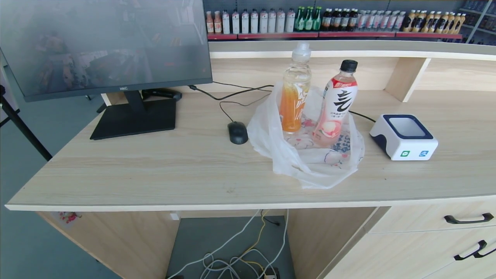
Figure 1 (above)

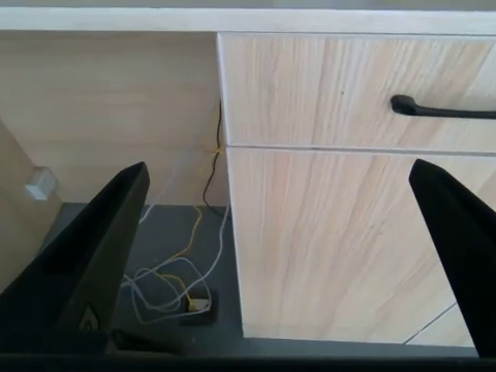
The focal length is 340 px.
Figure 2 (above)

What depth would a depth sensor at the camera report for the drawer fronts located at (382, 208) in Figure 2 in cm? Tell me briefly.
The camera is 45.5 cm from the drawer fronts located at (382, 208) in Figure 2.
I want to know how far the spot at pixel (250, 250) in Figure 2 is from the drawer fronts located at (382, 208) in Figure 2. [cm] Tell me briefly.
Somewhere around 22.4 cm.
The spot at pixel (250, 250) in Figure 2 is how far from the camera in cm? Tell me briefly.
Its depth is about 56.8 cm.
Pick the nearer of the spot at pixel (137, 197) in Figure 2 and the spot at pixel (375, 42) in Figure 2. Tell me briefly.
It looks like the spot at pixel (137, 197) in Figure 2 is nearer.
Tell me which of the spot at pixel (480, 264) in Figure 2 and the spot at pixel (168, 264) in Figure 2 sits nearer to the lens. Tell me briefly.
The spot at pixel (480, 264) in Figure 2 is closer.
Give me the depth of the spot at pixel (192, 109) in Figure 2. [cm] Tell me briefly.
Close to 98.6 cm.
